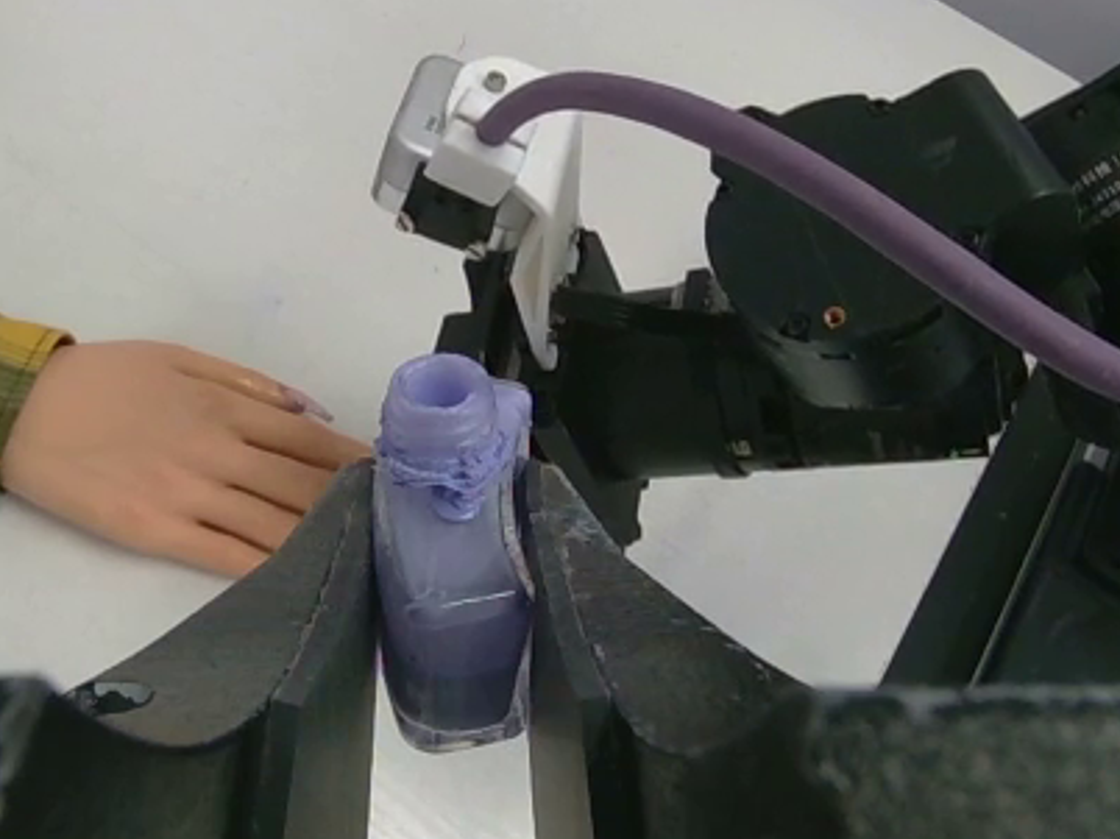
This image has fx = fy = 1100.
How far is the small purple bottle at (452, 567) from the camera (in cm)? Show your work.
Physical size ≈ 4.6 cm
Endpoints: (452, 355), (452, 748)
Size in pixels = 748 - 355 = 393 px
Depth = focal length * physical size / size in pixels = 1100 * 4.6 / 393 = 12.9 cm
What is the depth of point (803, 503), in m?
0.484
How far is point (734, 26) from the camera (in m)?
0.661
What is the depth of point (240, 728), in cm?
6.5
